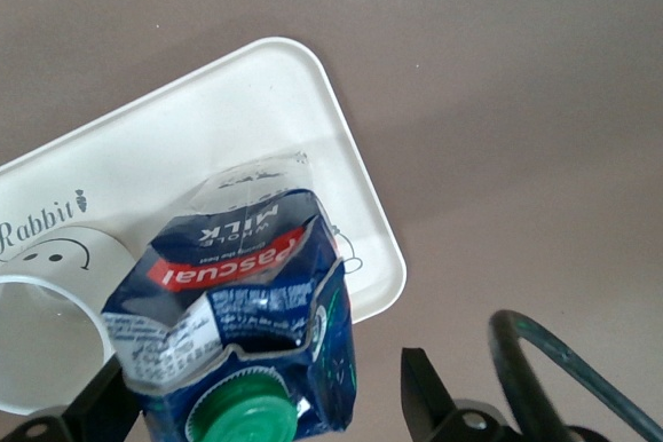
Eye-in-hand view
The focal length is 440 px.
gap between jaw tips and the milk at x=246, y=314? 0.061 metres
